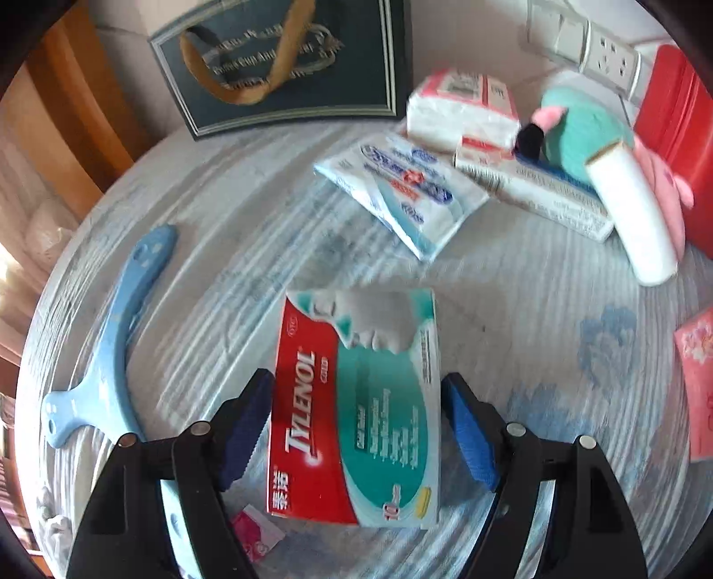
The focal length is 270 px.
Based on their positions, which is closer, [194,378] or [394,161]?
[194,378]

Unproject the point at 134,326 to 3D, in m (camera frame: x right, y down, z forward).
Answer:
(-0.158, 0.018, 0.148)

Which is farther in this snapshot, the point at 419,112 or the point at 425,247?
the point at 419,112

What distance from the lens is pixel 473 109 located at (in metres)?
0.150

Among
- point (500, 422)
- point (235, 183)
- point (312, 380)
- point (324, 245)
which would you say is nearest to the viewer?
point (500, 422)

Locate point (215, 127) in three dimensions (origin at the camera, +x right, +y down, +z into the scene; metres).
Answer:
(-0.171, -0.213, 0.254)

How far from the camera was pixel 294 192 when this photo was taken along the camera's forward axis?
0.189m

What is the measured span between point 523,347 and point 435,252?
2.76 inches

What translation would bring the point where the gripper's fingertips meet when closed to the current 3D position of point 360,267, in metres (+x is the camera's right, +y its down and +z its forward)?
(0.003, -0.054, 0.022)

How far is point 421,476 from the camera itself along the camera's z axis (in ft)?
0.280

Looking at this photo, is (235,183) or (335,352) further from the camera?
(235,183)

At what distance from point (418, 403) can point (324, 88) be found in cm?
27.0

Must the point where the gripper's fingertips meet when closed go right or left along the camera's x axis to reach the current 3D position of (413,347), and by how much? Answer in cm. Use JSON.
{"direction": "right", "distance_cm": 2.4}

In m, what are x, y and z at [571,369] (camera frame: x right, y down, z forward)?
(0.117, 0.037, 0.112)

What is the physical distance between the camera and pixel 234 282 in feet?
0.518

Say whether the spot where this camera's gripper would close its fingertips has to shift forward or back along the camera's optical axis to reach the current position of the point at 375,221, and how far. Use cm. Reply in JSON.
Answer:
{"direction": "forward", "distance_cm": 3.5}

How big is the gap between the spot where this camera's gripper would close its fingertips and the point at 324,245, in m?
0.077

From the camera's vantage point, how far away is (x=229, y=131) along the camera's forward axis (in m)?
0.260

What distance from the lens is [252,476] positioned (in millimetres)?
106

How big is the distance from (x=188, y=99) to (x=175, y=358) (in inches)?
11.77

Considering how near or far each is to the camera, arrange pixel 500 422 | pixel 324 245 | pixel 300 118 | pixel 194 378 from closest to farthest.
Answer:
pixel 500 422 → pixel 194 378 → pixel 324 245 → pixel 300 118

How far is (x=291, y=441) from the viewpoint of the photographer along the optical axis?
0.095 m

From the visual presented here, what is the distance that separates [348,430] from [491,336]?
0.276 feet

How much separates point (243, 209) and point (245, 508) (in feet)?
0.641

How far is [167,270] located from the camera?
0.171m

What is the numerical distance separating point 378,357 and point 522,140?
181mm

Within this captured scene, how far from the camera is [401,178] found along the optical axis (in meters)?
0.164
